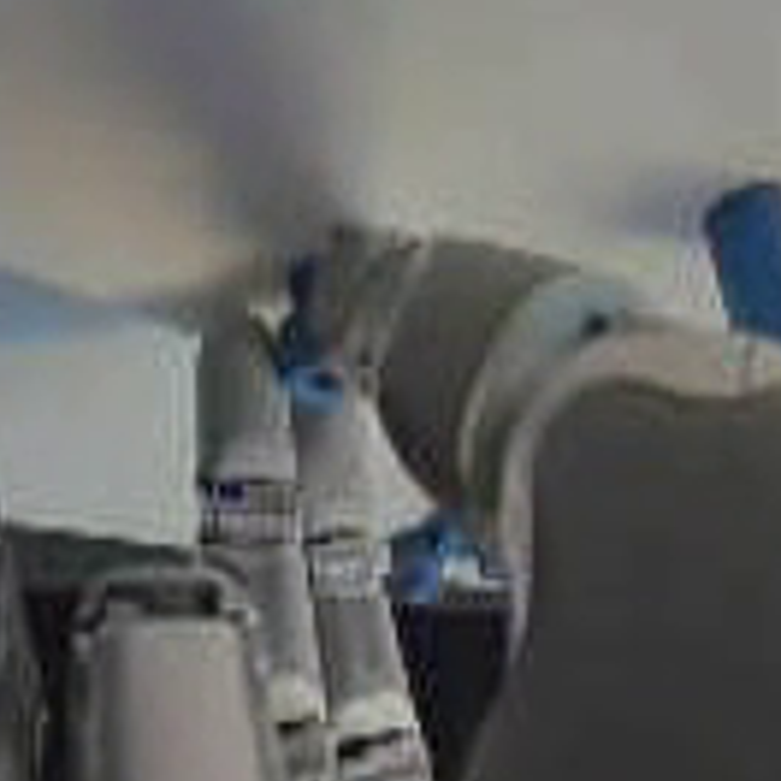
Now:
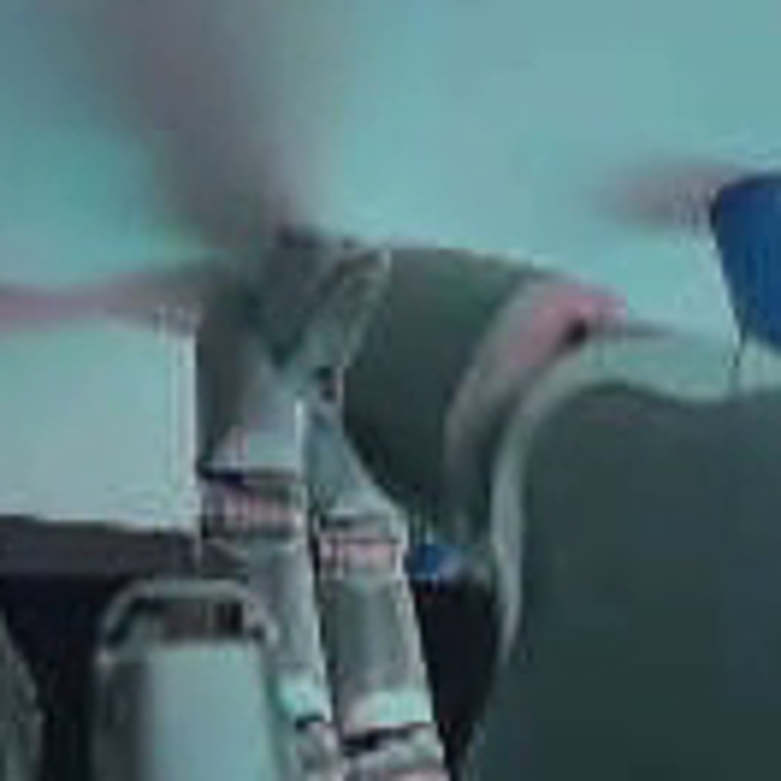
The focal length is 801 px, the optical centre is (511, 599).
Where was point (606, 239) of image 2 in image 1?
[607, 244]
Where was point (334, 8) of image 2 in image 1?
[343, 0]
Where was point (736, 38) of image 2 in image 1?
[738, 47]
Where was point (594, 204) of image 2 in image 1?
[593, 210]
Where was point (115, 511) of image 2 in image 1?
[112, 523]
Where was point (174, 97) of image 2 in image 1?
[179, 85]
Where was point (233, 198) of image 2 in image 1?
[240, 193]
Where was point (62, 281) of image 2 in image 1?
[56, 275]
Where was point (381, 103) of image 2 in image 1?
[385, 101]
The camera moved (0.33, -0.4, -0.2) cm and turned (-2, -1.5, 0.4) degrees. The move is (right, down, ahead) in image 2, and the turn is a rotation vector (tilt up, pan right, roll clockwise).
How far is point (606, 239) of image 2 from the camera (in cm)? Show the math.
Same point in image 1: (607, 244)
Lens distortion: too large to triangulate
Estimated depth ≈ 16.4 cm
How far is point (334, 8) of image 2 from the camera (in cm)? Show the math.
Same point in image 1: (343, 0)
Lens distortion: too large to triangulate
Estimated depth ≈ 9.4 cm
